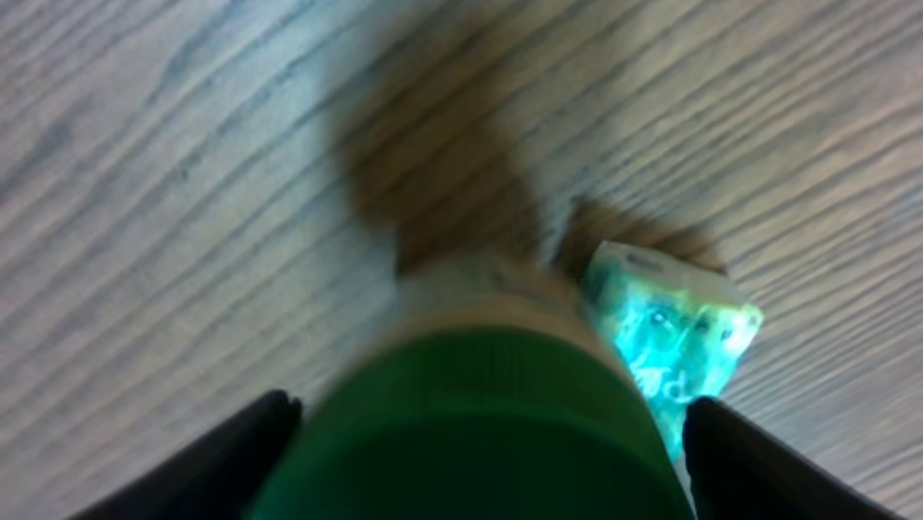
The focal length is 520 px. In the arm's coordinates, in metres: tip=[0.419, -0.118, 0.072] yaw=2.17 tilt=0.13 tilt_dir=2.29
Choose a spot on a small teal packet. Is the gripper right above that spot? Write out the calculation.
Small teal packet: at (678, 321)
Going straight down, the gripper lands at: (481, 279)
Gap right in the image ≈ 0.058 m
Gap up in the image ≈ -0.015 m
Image right, in the arm's axes = (cos(yaw), sin(yaw)) = (cos(2.17), sin(2.17)) = (-0.564, 0.826)
Image up, in the arm's axes = (-sin(yaw), cos(yaw)) = (-0.826, -0.564)
Move = gap right · image right + gap up · image up = 0.058 · (-0.564, 0.826) + (-0.015) · (-0.826, -0.564) = (-0.020, 0.056) m
Goal = tip + move = (0.419, -0.118) + (-0.020, 0.056) = (0.399, -0.062) m
Length of the move = √((-0.020)² + 0.056²) = 0.059 m
Lined up (within 0.02 m)? 0.059 ≥ 0.02, so no
